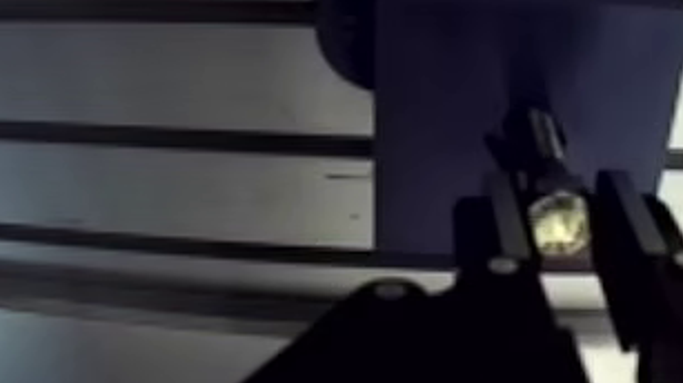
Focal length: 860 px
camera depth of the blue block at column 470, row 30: 18.9 cm
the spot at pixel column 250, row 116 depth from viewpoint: 29.3 cm
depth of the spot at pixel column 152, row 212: 32.3 cm
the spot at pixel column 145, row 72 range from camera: 28.6 cm
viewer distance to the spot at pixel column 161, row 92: 29.1 cm
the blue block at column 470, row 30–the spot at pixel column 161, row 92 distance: 13.7 cm
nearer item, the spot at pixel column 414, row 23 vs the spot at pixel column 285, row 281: the spot at pixel column 414, row 23
